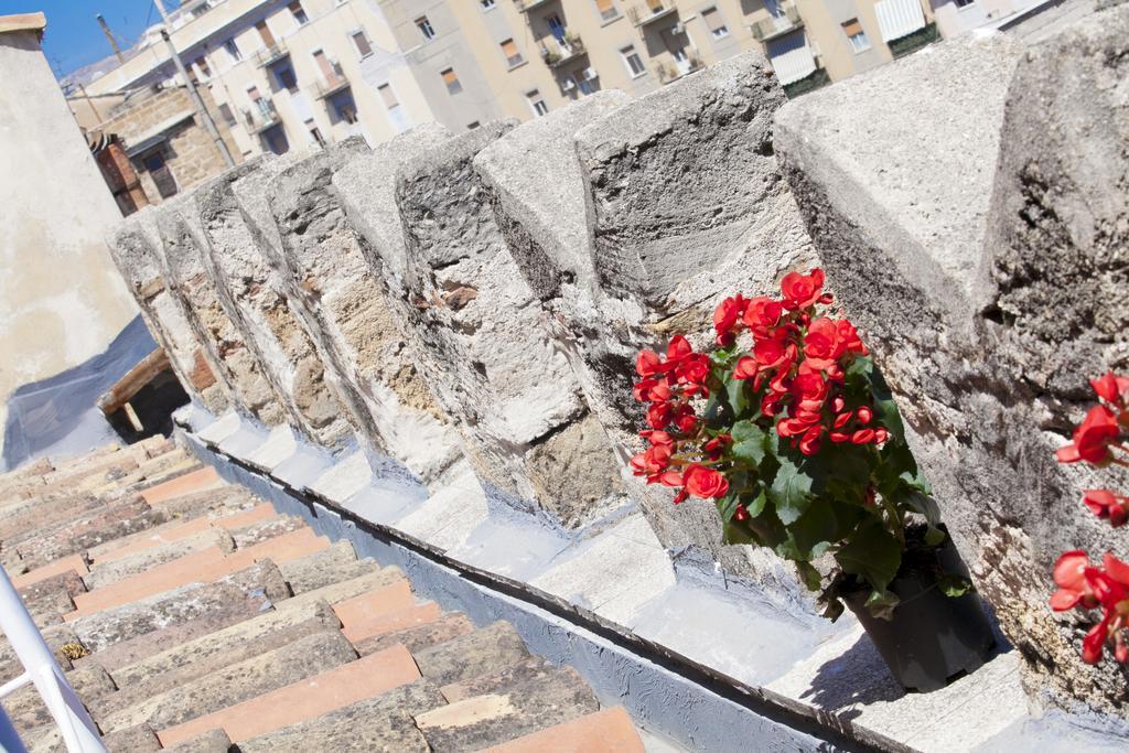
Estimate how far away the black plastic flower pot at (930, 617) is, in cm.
267.2
